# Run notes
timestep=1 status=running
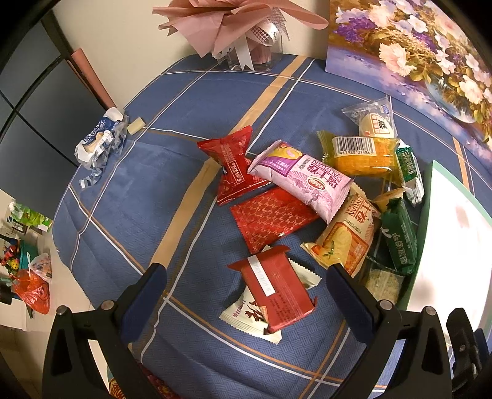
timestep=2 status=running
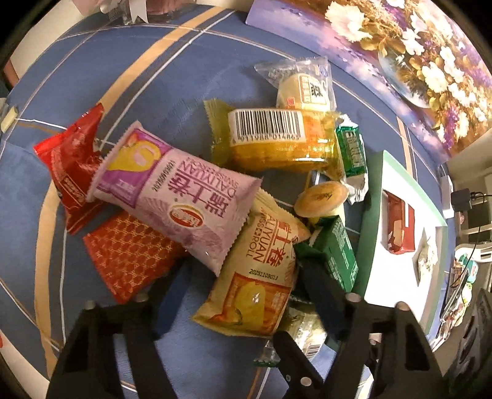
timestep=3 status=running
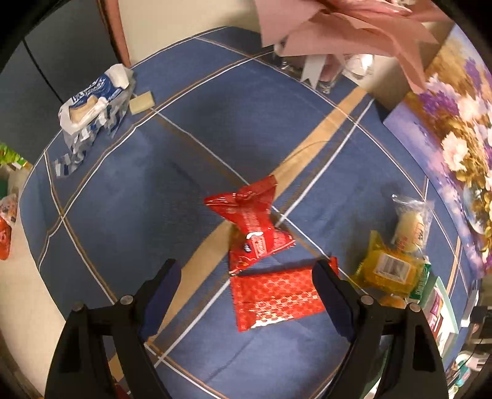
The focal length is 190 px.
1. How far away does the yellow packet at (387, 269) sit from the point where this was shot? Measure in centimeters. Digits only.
14.8
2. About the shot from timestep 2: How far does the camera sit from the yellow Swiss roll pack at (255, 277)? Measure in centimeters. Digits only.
10.3
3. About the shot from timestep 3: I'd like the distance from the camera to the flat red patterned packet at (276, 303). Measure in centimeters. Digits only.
16.9
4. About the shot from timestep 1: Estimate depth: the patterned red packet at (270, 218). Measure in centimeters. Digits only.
19.7
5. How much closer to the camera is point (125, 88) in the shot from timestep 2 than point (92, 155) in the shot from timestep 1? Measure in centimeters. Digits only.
13.6
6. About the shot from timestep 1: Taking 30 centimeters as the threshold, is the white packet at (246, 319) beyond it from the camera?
No
